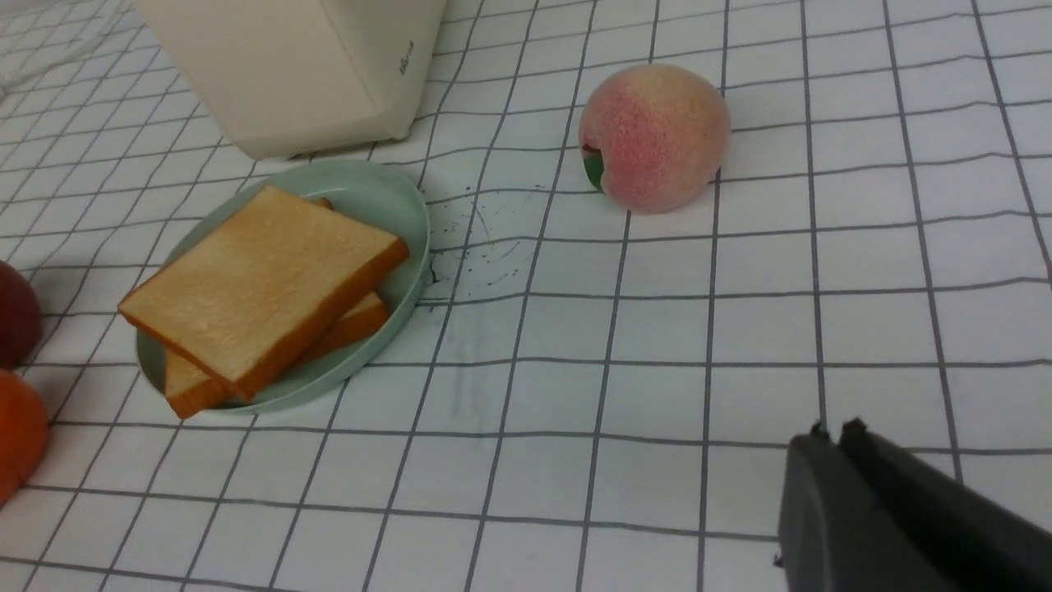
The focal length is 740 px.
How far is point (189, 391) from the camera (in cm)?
38.1
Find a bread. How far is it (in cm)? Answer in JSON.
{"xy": [259, 280], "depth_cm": 40.2}
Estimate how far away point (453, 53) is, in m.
0.578
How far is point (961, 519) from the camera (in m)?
0.086
